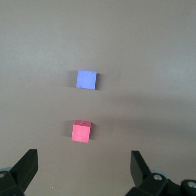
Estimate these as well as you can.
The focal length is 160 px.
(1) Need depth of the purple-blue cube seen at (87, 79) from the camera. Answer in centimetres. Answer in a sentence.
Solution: The estimated depth of the purple-blue cube seen at (87, 79) from the camera is 52.1 cm.
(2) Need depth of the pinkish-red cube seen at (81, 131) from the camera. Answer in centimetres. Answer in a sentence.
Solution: The estimated depth of the pinkish-red cube seen at (81, 131) from the camera is 55.0 cm.
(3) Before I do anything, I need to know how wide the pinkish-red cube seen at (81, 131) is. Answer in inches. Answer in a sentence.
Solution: Edge to edge, the pinkish-red cube seen at (81, 131) spans 2.5 in.
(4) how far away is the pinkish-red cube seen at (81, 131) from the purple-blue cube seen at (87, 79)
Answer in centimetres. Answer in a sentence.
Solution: As the crow flies, the purple-blue cube seen at (87, 79) to the pinkish-red cube seen at (81, 131) is 18.0 cm.
